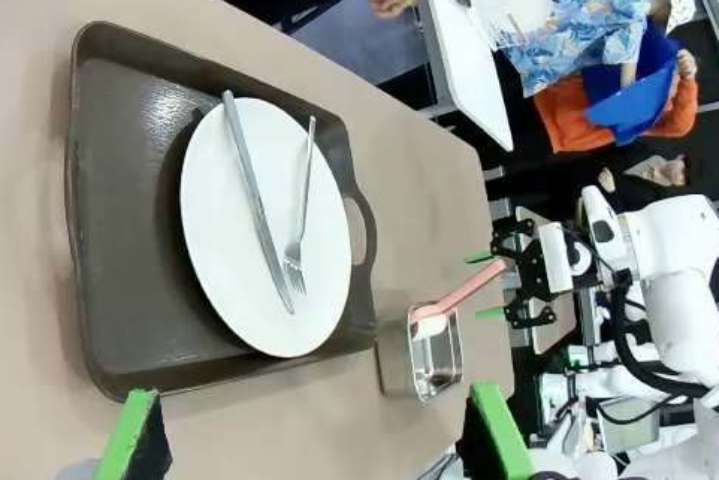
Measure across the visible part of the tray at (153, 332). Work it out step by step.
Physical span ≈ 28.1 cm
Opposite edges: (200, 57), (241, 377)
Span in the image = √((241 − 200)² + (377 − 57)²) = 323 px
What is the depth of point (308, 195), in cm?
57.9
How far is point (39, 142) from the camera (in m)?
0.35
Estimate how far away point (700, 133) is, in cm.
337.2
